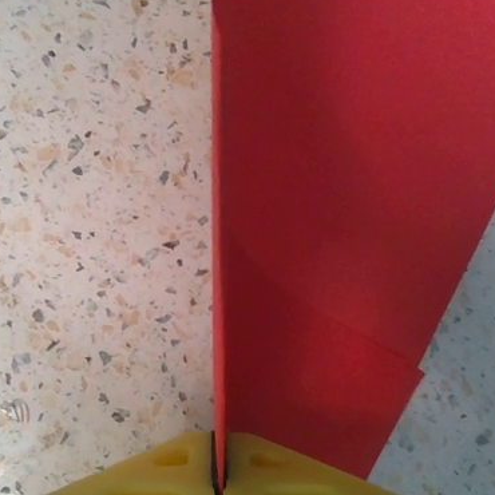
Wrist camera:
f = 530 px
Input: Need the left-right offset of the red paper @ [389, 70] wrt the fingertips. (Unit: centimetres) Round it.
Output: right 4 centimetres
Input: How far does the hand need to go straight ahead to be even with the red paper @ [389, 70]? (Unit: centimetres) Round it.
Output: about 7 centimetres
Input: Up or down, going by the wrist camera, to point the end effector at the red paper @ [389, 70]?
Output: up
